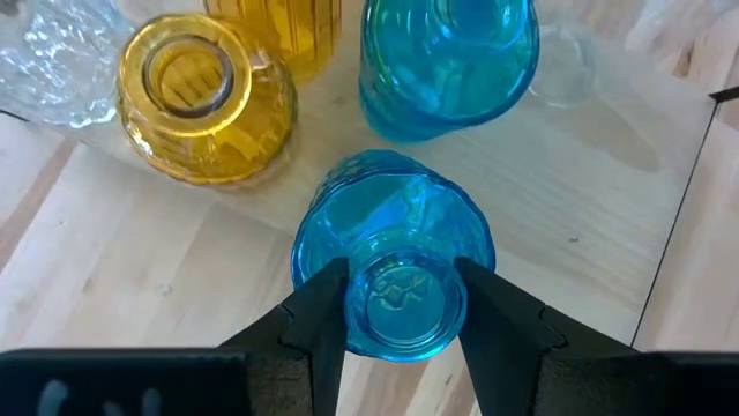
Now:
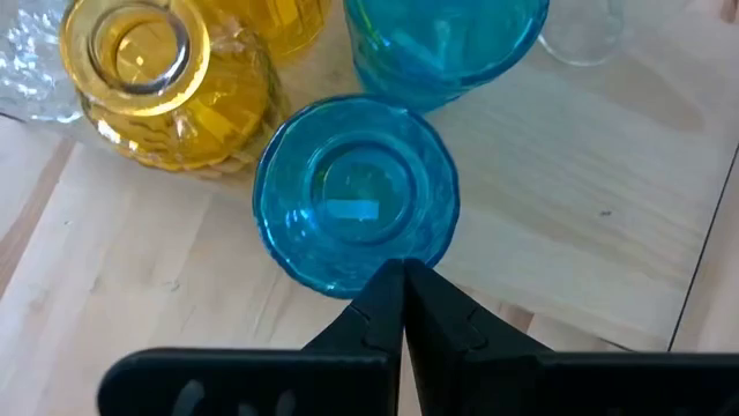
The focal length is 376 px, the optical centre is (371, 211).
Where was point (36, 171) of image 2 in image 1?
[34, 170]
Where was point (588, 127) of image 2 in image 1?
[562, 162]
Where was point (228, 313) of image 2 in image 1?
[218, 319]
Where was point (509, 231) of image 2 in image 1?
hidden
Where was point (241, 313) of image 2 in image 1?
[232, 319]
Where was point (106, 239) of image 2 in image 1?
[102, 241]
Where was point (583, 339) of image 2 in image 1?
hidden
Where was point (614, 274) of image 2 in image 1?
[580, 295]
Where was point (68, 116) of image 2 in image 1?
[80, 121]
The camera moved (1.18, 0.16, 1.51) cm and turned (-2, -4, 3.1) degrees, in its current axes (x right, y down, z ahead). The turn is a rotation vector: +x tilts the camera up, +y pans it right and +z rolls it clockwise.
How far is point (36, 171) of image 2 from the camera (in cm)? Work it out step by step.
Match in image 1: (34, 170)
Lens distortion: small
Without the rotation = (34, 170) rotated by (2, 4, -3.1) degrees = (76, 176)
Disparity in x = 76 - 36 = 40 px
Pixels from centre = 76 - 371 = -295 px
Depth = (focal length * move right - pixels from centre * move ahead) / disparity = (376 * 1.18 - (-295) * 1.51) / 40 = (443.68 - (-445.45)) / 40 = 889.13 / 40 = 22.2 cm
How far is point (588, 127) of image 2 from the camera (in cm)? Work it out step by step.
Match in image 1: (562, 162)
Lens distortion: small
Without the rotation = (562, 162) rotated by (2, 4, -3.1) degrees = (594, 135)
Disparity in y = 135 - 127 = 8 px, too small to triangulate
Depth by eye ≈ 20.7 cm
